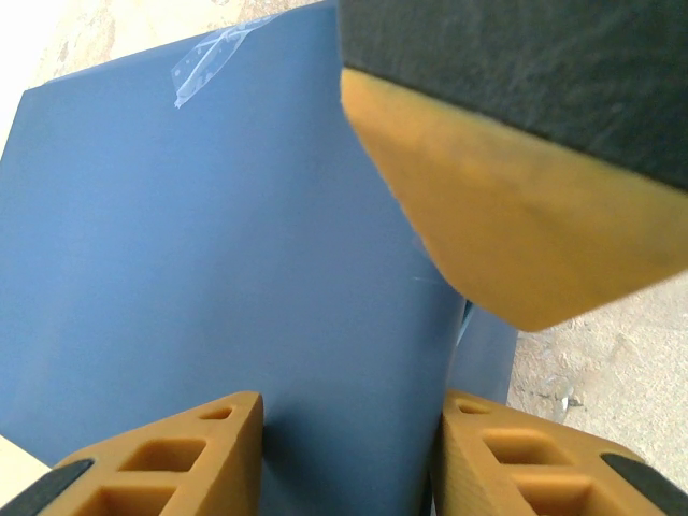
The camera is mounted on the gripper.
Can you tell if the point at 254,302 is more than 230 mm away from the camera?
No
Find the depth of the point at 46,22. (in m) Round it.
It's about 0.41 m away.
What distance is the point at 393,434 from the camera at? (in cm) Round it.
It's about 8 cm away.
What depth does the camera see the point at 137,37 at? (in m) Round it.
Somewhere near 0.31 m.
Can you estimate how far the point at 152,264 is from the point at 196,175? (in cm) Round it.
Roughly 3 cm in a straight line.
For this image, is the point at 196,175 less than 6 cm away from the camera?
No
